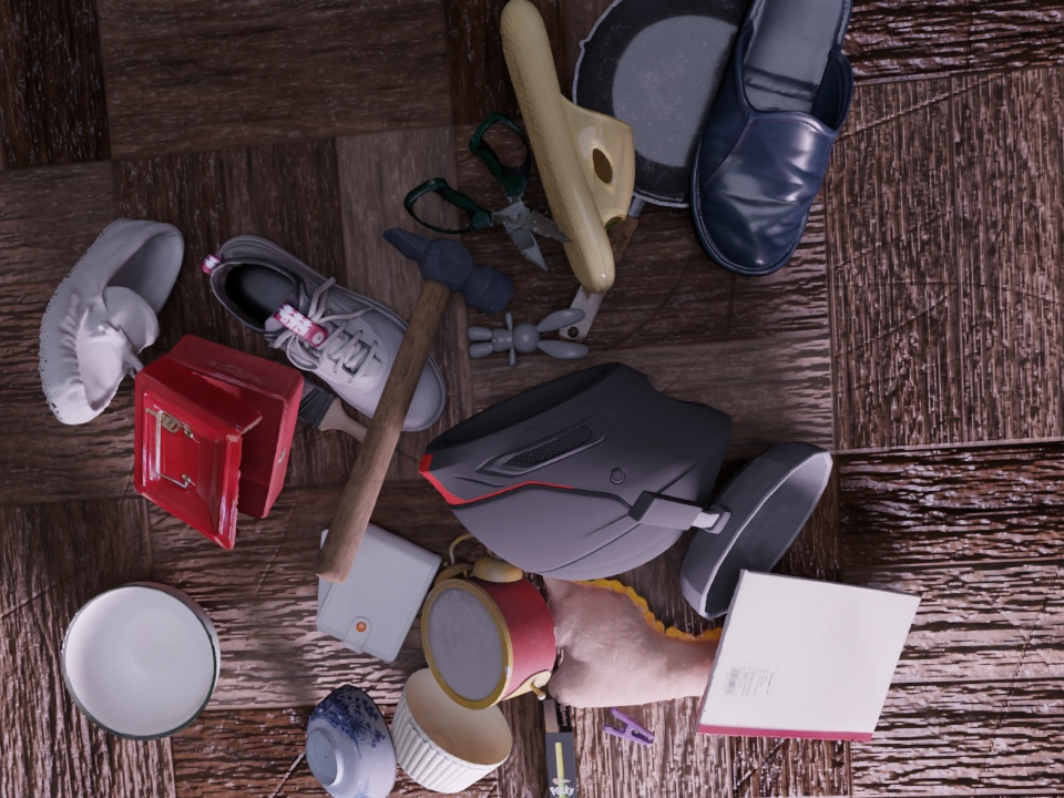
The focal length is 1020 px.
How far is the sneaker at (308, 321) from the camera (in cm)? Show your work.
Opposite edges: (217, 250), (443, 411)
Real size parallel to the image plane ≈ 25.2 cm
Size in pixels = √((443 − 217)² + (411 − 250)²) = 277 px
Distance from the camera = focal length × real size / size in pixels = 1020 × 25.2 / 277 = 92.8 cm
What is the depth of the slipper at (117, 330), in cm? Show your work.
Opposite edges: (167, 223), (59, 421)
Real size parallel to the image plane ≈ 20.0 cm
Size in pixels = √((167 − 59)² + (421 − 223)²) = 226 px
Distance from the camera = focal length × real size / size in pixels = 1020 × 20.0 / 226 = 90.3 cm
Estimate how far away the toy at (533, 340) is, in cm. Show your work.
Opposite edges: (470, 356), (587, 347)
Real size parallel to the image plane ≈ 11.0 cm
Size in pixels = √((587 − 470)² + (356 − 347)²) = 117 px
Distance from the camera = focal length × real size / size in pixels = 1020 × 11.0 / 117 = 95.9 cm
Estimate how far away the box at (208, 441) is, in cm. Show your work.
Opposite edges: (223, 345), (223, 548)
Real size parallel to the image plane ≈ 18.6 cm
Size in pixels = 548 − 345 = 203 px
Distance from the camera = focal length × real size / size in pixels = 1020 × 18.6 / 203 = 93.5 cm
